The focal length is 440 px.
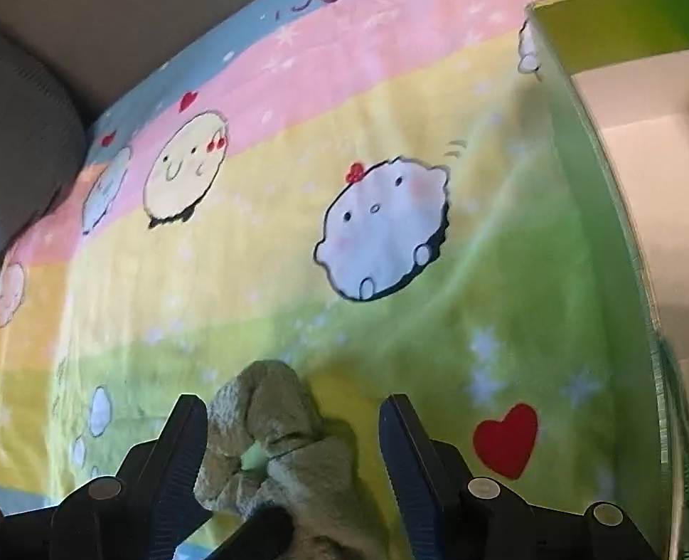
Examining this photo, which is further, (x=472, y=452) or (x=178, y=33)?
(x=178, y=33)

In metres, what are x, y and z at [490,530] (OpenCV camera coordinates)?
(0.028, 0.045, 0.068)

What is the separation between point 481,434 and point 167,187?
0.285 metres

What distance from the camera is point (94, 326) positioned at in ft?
1.011

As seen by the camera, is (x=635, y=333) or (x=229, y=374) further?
(x=229, y=374)

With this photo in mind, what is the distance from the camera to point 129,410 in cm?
24.7

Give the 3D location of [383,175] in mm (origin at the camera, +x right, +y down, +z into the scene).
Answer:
(20, -51, 210)

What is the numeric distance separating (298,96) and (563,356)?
22.6 cm

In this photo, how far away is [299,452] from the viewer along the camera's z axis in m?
0.154

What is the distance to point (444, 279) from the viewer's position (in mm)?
173

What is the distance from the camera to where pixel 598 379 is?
0.131 m

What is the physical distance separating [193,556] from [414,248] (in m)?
0.191

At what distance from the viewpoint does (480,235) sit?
0.561ft

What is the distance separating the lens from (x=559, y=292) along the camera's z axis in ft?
0.480

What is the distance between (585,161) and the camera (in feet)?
0.350

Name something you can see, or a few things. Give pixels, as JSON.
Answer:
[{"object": "green-walled box", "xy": [602, 260]}]

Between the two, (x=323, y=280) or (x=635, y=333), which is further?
(x=323, y=280)

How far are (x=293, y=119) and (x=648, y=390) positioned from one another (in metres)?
0.250
